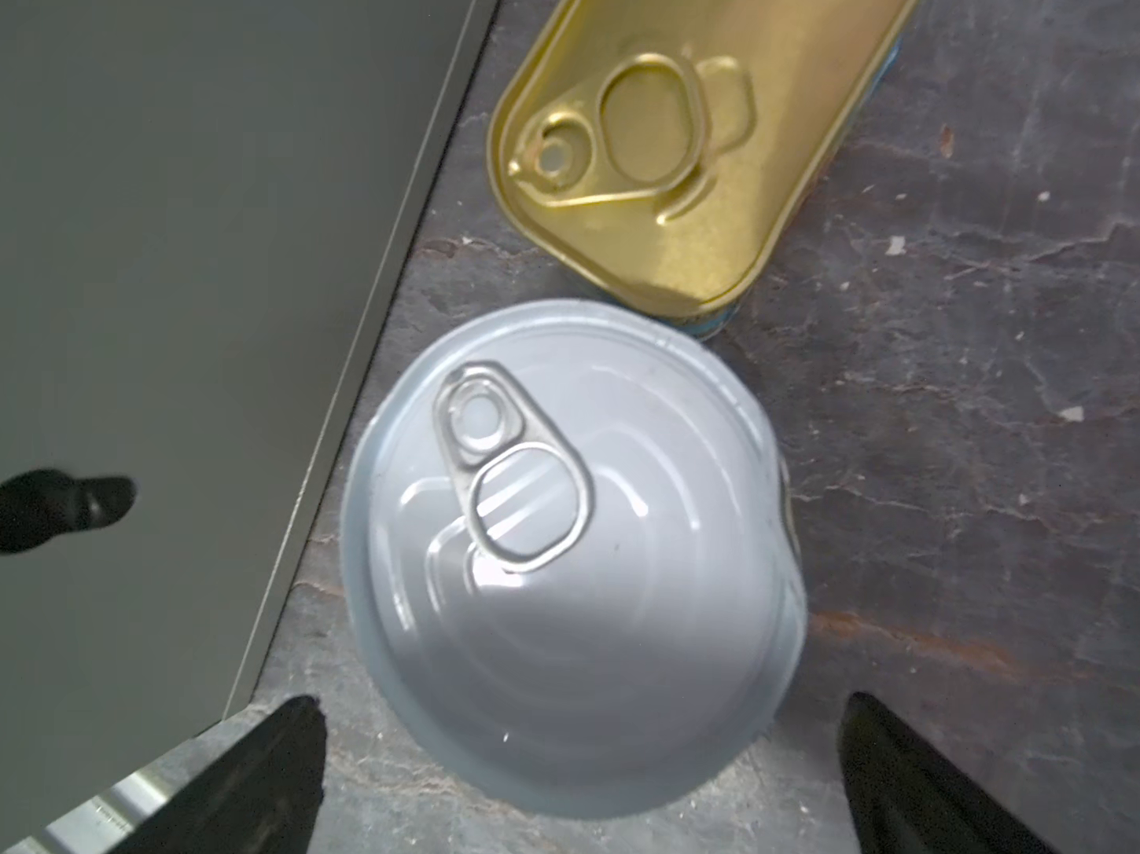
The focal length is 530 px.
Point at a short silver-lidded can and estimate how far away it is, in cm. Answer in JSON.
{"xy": [568, 553], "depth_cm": 8.4}
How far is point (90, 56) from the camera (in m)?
0.074
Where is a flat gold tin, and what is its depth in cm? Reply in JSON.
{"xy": [682, 136], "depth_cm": 9.1}
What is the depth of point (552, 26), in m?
0.096
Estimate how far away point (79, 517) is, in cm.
9.5
